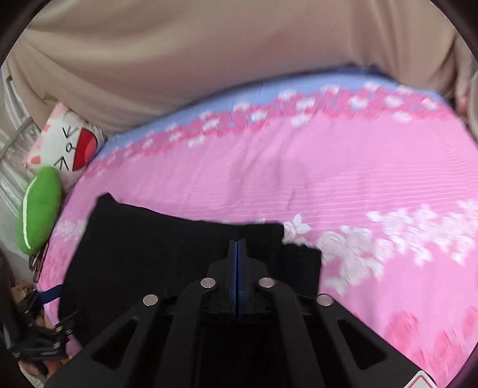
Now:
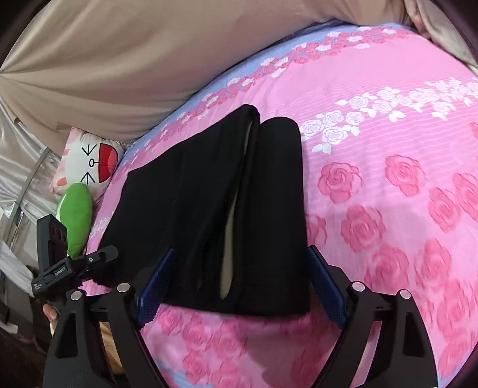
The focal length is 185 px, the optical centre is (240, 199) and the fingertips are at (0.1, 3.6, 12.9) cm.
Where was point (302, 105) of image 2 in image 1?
[326, 198]
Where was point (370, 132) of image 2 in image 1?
[391, 276]
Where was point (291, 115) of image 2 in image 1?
[311, 210]
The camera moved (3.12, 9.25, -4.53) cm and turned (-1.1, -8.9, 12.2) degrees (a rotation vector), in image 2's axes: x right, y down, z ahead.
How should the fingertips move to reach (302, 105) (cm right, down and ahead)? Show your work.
Same point in image 1: (326, 198)
Lens distortion: too large to triangulate
Depth ≈ 20.0 cm
Right of the camera ≈ 7.7 cm
Down from the camera ≈ -11.8 cm
Offset = (right, down, depth) − fingertips = (7.7, -11.8, 20.0) − (0.1, 3.6, 12.9) = (7.6, -15.4, 7.1) cm
Would the fingertips close on that exact spot? no
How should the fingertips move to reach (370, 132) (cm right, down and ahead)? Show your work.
Same point in image 1: (391, 276)
Lens distortion: too large to triangulate
Depth ≈ 12.7 cm
Right of the camera ≈ 11.6 cm
Down from the camera ≈ -6.0 cm
Offset = (right, down, depth) − fingertips = (11.6, -6.0, 12.7) − (0.1, 3.6, 12.9) = (11.5, -9.6, -0.2) cm
Would the fingertips close on that exact spot? no
